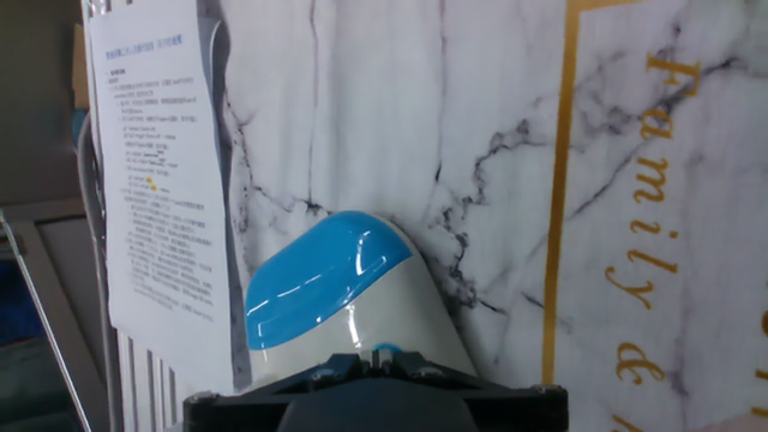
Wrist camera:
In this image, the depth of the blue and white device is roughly 0.266 m.
